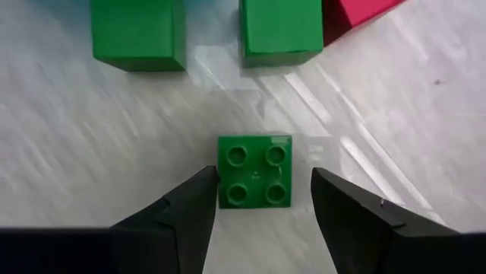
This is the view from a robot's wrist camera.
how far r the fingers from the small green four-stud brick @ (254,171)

~7 mm

